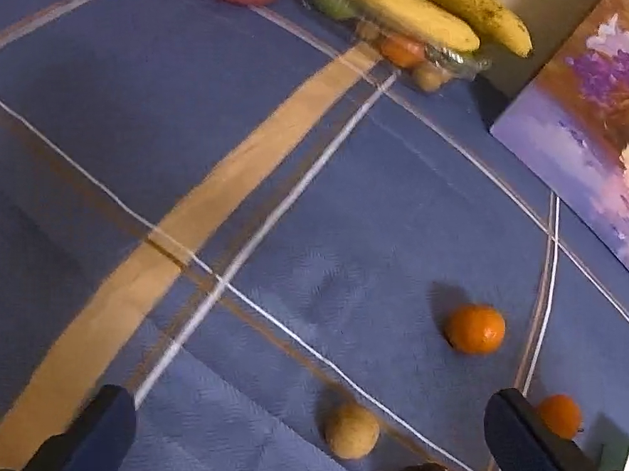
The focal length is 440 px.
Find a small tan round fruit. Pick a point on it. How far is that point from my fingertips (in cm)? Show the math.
Where the fingertips would meet: pixel (306, 375), depth ≈ 13.1 cm
Small tan round fruit: pixel (352, 429), depth ≈ 18.6 cm
Ahead = object depth - fingertip depth = 18.6 - 13.1 = 5.5 cm
Right of the fingertips ≈ 2.1 cm
Down from the fingertips ≈ 4.1 cm
Total distance = √(ahead² + right² + down²) = √(5.5² + 2.1² + 4.1²) = 7.2 cm
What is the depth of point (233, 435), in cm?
18.2
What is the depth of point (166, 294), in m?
0.199
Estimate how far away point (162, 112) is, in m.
0.244
